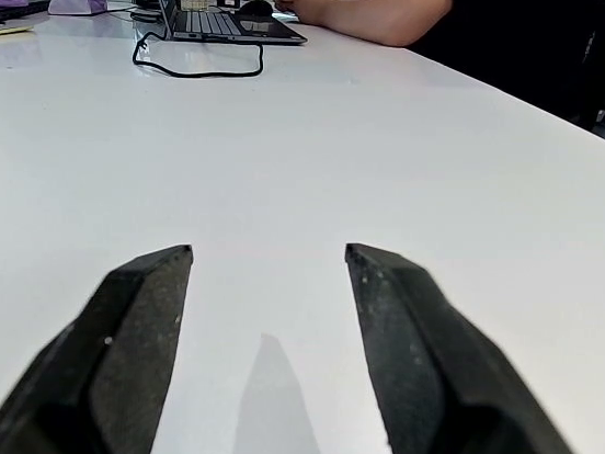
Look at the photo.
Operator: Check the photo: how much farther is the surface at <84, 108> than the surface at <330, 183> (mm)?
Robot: Around 55 millimetres deeper.
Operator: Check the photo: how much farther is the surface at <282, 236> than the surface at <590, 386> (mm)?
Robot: Around 49 millimetres deeper.
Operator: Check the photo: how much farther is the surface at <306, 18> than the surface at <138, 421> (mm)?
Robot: Around 760 millimetres deeper.
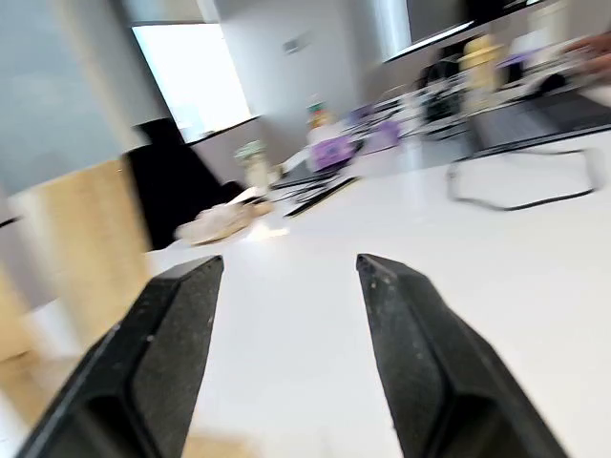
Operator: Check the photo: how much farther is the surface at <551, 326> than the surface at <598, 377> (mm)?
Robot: Around 43 millimetres deeper.
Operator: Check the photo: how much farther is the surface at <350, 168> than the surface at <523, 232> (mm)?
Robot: Around 491 millimetres deeper.
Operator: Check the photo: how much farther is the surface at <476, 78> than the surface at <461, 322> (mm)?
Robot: Around 790 millimetres deeper.
